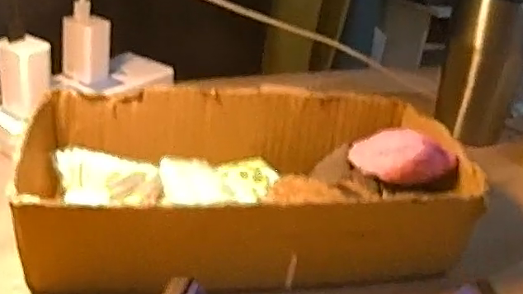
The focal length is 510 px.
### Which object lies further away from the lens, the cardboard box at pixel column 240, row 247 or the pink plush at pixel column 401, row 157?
The pink plush.

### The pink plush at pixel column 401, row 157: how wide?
36 millimeters.

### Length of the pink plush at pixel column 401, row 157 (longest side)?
56 millimeters.

